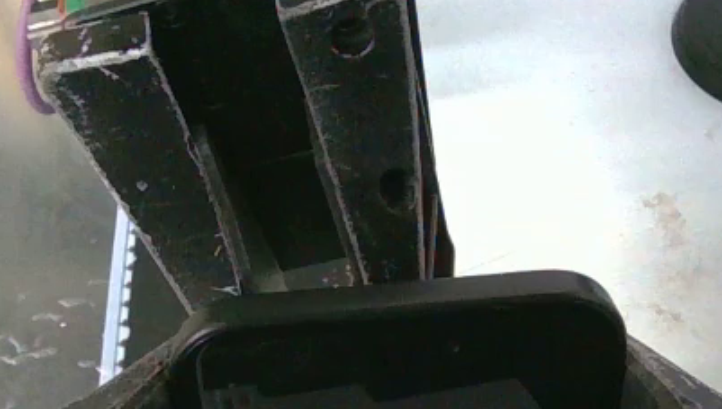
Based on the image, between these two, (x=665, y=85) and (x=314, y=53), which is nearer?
(x=314, y=53)

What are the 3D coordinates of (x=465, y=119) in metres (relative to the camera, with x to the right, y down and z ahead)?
(0.063, -0.050, 0.468)

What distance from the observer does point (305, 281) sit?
193 millimetres

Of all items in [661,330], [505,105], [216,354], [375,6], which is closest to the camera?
[216,354]

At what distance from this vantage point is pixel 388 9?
0.442 ft

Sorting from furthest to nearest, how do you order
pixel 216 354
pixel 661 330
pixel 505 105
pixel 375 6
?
pixel 505 105, pixel 661 330, pixel 375 6, pixel 216 354

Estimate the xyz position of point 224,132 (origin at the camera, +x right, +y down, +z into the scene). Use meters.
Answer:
(-0.028, -0.015, 0.163)

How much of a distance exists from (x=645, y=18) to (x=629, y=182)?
0.131 metres

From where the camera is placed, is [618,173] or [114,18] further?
[618,173]

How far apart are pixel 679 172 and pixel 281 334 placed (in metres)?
0.387

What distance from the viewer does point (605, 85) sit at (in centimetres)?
47.6

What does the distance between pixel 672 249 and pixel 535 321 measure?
33.8 centimetres

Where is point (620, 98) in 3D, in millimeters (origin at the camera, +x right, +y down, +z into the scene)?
(160, -65, 471)

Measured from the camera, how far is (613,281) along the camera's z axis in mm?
406

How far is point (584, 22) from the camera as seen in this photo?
505 millimetres

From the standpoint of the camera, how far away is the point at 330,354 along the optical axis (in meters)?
0.111

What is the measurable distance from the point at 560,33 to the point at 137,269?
0.979 feet

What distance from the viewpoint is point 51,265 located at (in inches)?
16.68

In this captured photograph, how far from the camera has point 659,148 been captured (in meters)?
0.450

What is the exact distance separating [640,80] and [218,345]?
0.427 metres

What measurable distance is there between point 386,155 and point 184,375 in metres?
0.059

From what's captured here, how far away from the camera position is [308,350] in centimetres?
11.1

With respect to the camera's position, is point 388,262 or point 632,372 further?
point 388,262
